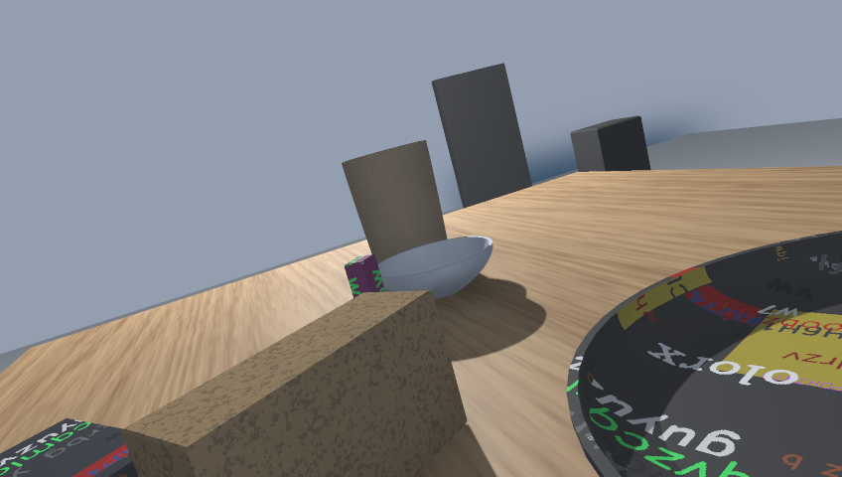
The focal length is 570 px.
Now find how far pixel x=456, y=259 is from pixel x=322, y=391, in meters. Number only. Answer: 0.27
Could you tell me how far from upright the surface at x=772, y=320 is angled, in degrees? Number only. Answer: 90
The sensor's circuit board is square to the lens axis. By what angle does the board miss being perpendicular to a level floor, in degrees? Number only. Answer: 11
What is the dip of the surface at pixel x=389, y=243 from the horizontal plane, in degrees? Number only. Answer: 87
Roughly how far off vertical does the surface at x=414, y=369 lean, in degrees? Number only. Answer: 0
